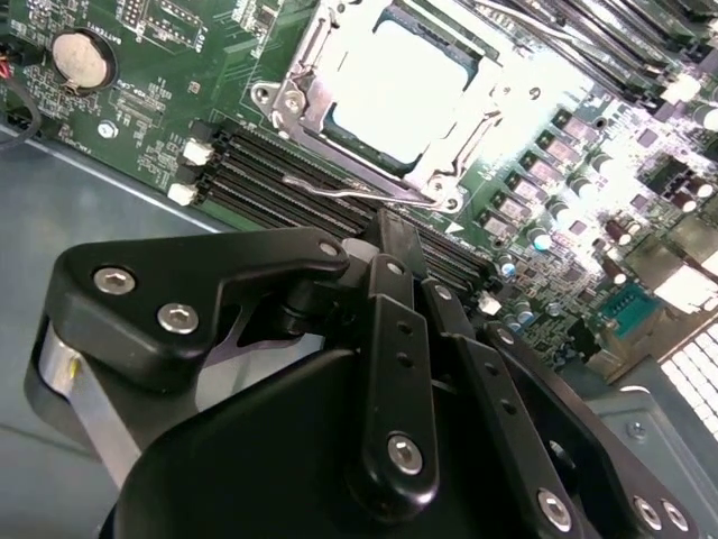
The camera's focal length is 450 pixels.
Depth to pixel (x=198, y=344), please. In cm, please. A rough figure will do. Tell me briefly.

Roughly 7 cm.

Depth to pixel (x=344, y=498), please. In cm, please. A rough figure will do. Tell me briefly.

Roughly 6 cm.

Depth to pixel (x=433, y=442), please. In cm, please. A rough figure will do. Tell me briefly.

Roughly 7 cm.

